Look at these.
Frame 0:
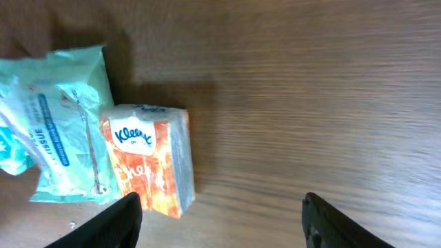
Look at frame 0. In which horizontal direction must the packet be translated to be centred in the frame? right
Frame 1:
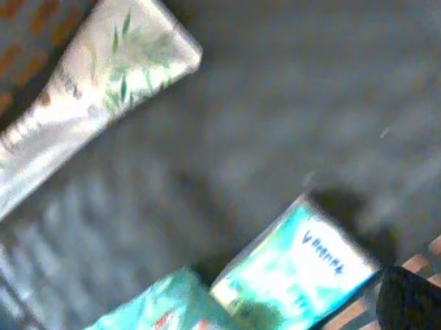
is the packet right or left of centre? right
